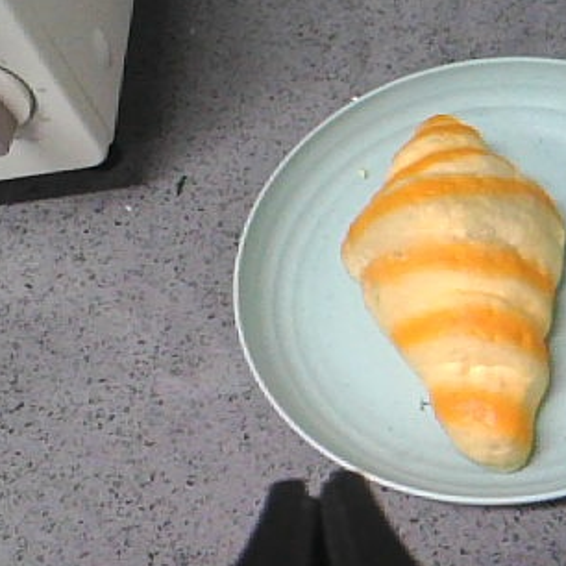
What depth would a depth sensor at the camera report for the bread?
Roughly 32.3 centimetres
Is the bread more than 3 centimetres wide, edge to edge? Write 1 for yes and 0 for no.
1
